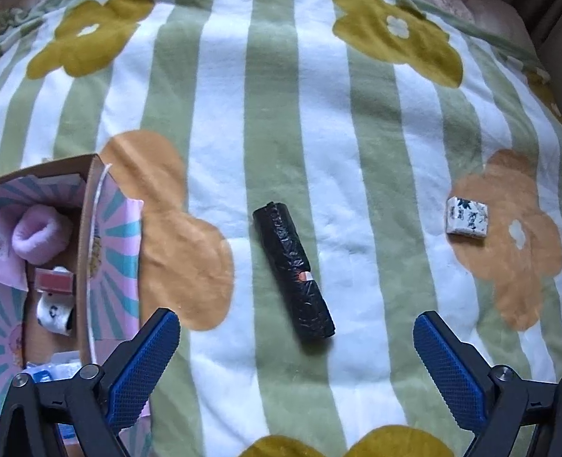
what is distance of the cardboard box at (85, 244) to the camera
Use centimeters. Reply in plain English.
In camera coordinates, the cardboard box at (85, 244) has a depth of 19.3 centimeters.
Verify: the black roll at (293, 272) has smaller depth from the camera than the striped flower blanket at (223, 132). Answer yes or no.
Yes.
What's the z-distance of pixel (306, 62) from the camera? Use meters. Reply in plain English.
Relative to the camera, pixel (306, 62) sits at a depth of 0.347 meters.
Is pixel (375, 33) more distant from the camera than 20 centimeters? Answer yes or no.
Yes.
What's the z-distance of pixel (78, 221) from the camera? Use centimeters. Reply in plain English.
From the lens, pixel (78, 221) is about 28.2 centimeters away.
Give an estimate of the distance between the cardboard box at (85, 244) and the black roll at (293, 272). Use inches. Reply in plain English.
The vector from the cardboard box at (85, 244) to the black roll at (293, 272) has a length of 7.3 inches.
